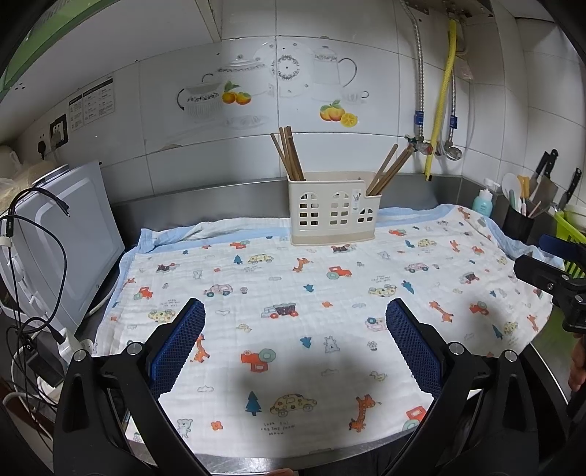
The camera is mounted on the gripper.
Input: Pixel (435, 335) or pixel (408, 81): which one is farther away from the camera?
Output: Pixel (408, 81)
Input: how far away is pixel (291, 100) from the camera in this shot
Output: Around 453 millimeters
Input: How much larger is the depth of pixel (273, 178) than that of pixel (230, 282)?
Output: Around 153 millimeters
